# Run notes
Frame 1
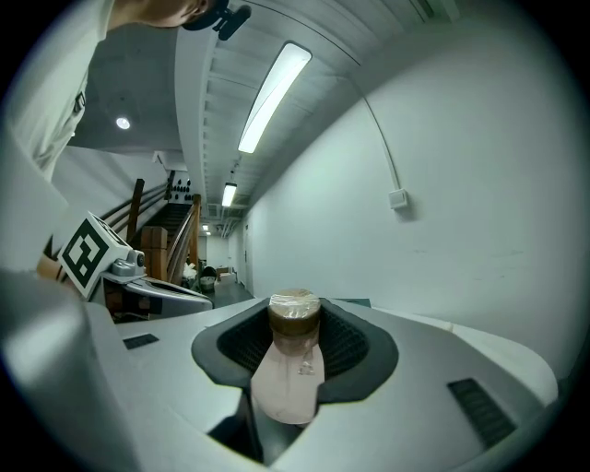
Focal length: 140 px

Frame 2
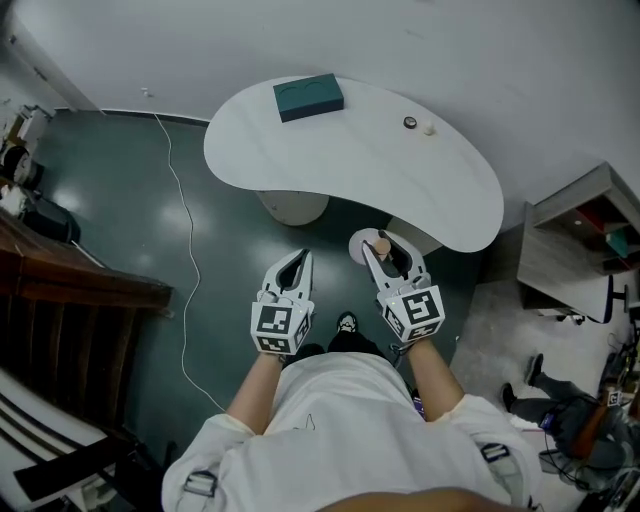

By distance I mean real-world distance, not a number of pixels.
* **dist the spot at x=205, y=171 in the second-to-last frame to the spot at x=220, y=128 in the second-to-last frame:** 1.173 m
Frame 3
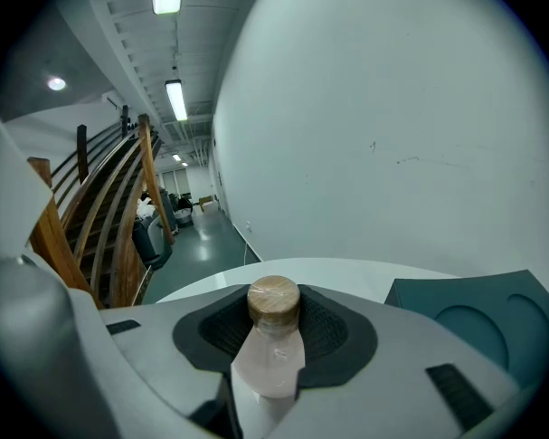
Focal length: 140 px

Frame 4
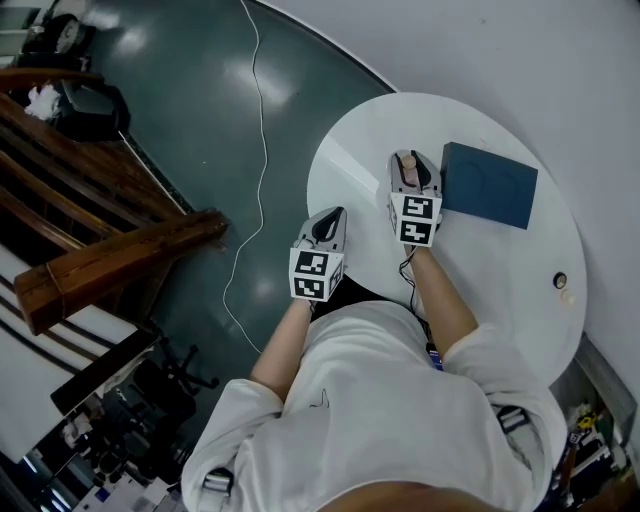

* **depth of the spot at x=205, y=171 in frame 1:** 2.231 m
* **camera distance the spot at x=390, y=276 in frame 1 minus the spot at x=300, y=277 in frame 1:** -0.776 m
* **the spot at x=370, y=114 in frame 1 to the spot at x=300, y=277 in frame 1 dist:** 1.513 m
